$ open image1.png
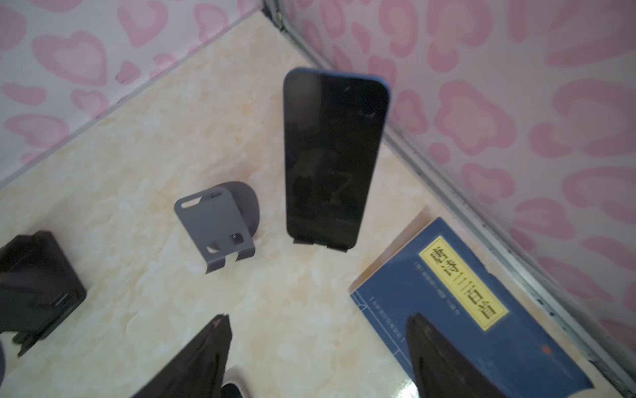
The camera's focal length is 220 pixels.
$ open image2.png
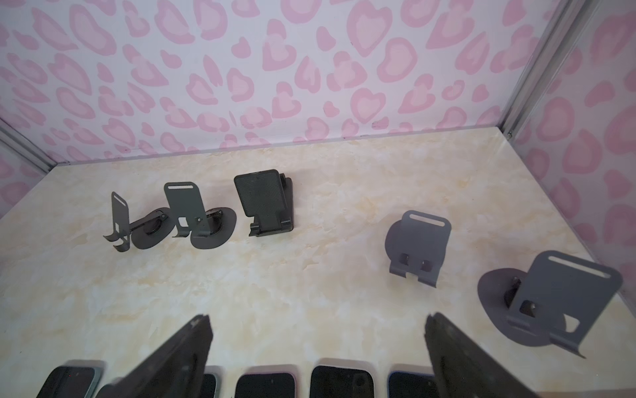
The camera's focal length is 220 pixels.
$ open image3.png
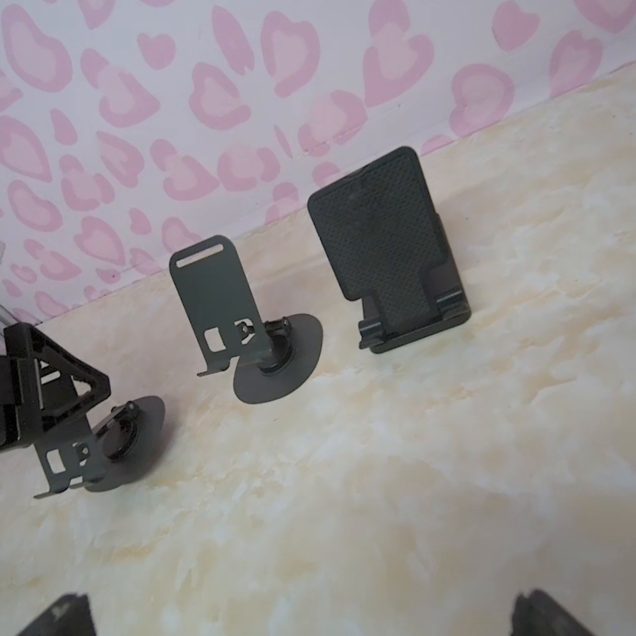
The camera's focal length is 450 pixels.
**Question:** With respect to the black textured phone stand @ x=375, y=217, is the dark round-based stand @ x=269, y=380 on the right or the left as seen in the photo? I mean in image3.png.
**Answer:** Left

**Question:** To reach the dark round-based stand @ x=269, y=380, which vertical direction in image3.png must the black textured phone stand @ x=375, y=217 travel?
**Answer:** Down

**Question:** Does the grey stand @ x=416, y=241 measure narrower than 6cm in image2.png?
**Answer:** No

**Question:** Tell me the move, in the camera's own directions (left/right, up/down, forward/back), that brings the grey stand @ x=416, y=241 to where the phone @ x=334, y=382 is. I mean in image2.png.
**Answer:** 11.0cm left, 13.9cm down and 4.3cm back

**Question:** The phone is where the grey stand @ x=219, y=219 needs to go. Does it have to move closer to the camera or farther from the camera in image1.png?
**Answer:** Closer

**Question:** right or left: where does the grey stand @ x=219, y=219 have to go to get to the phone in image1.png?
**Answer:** Right

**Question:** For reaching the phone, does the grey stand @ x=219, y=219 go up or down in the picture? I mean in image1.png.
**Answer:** Up

